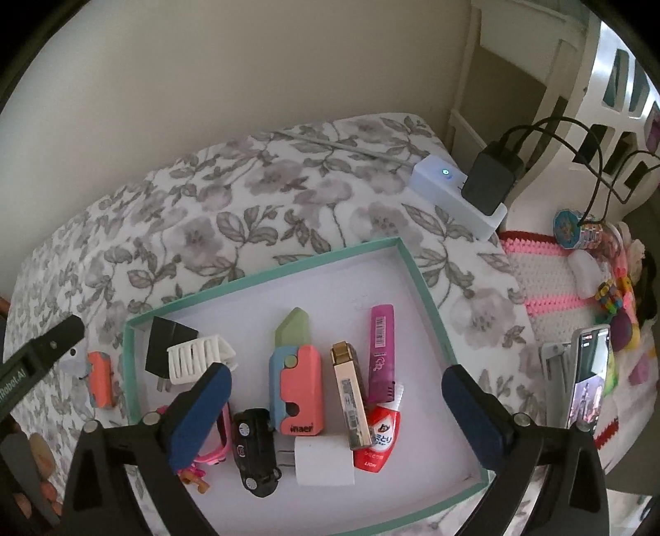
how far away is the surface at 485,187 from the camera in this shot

19.5cm

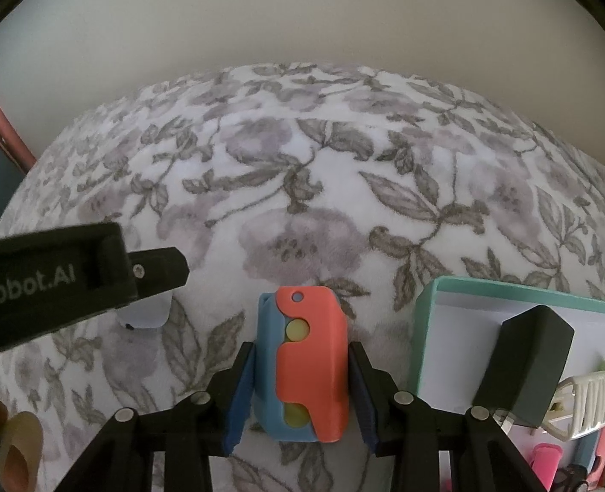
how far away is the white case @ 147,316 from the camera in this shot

12.3cm

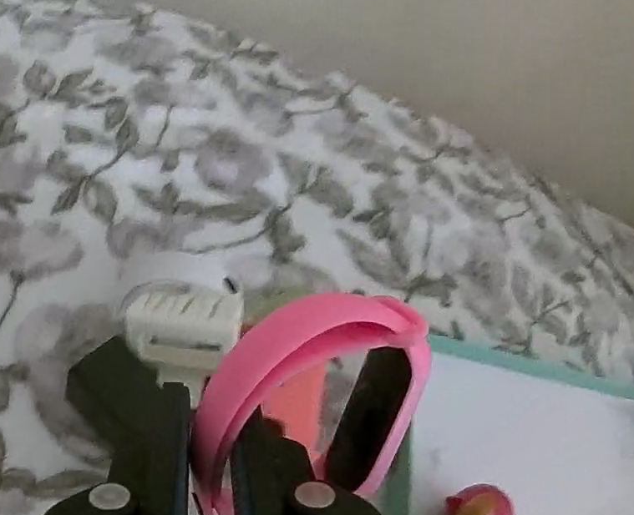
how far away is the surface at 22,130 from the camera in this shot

30.3cm

